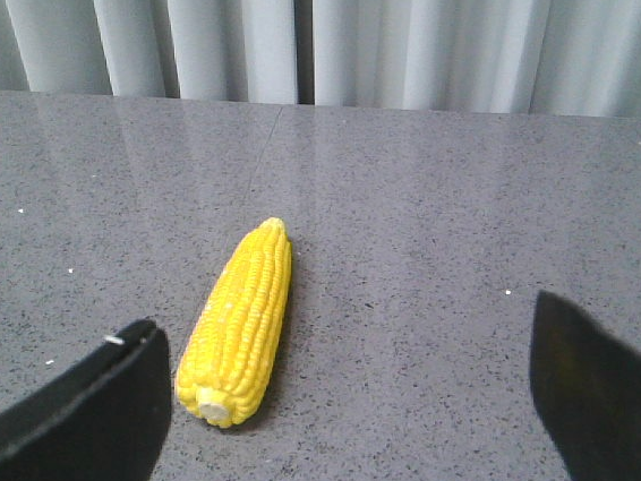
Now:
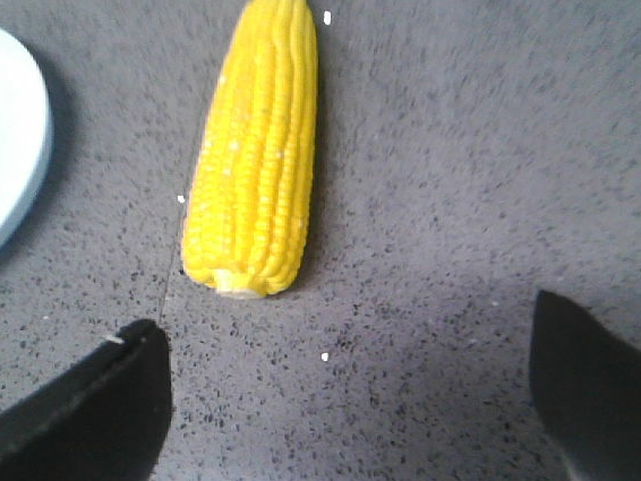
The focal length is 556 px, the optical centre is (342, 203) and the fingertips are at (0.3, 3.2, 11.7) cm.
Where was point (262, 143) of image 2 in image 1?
[248, 306]
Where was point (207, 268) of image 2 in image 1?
[195, 384]
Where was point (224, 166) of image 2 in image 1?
[220, 317]
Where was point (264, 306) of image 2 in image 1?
[226, 439]
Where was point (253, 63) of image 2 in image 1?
[248, 262]
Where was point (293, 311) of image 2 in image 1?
[249, 445]
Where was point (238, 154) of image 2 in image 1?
[231, 311]
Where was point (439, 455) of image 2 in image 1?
out of view
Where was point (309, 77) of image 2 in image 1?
[285, 277]
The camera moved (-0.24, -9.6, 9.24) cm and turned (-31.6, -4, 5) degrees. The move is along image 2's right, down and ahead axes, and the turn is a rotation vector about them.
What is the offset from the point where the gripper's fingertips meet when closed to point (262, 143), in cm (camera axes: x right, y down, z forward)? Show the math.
Match in image 1: (248, 306)
Lens distortion: small
With the camera's turn undone = (248, 306) rotated by (31.6, 4, -5) degrees = (280, -4)
Shift in y = -4 - 143 = -147 px
Pixels from centre = -4 - 203 = -207 px
Depth = (focal length * move down - pixels from centre * move ahead) / shift = (556 * (-9.6) - (-207) * 9.24) / (-147) = (-5337.6 - (-1912.68)) / (-147) = -3424.92 / (-147) = 23.3 cm
Right of the camera = (x - centre x) * depth / focal length = (262 - 342) * 23.3 / 556 = -3.4 cm
Down from the camera = (y - centre y) * depth / focal length = (143 - 203) * 23.3 / 556 = -2.5 cm
From the fingertips = (right, down, depth) - fingertips = (-3.4, -2.5, 23.3) - (0.3, 3.2, 11.7) = (-3.7, -5.7, 11.6) cm
If I closed now, would that point be between the fingertips? no
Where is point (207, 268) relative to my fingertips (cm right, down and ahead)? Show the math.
Match in image 1: (195, 384)
Lens distortion: small
With the camera's turn undone = (195, 384) rotated by (31.6, 4, -5) degrees = (242, 79)
Shift in y = 79 - 268 = -189 px
Pixels from centre = 79 - 203 = -124 px
Depth = (focal length * move down - pixels from centre * move ahead) / shift = (556 * (-9.6) - (-124) * 9.24) / (-189) = (-5337.6 - (-1145.76)) / (-189) = -4191.84 / (-189) = 22.2 cm
Right of the camera = (x - centre x) * depth / focal length = (207 - 342) * 22.2 / 556 = -5.4 cm
Down from the camera = (y - centre y) * depth / focal length = (268 - 203) * 22.2 / 556 = 2.6 cm
From the fingertips = (right, down, depth) - fingertips = (-5.4, 2.6, 22.2) - (0.3, 3.2, 11.7) = (-5.7, -0.6, 10.5) cm
If I closed now, would that point be between the fingertips? no
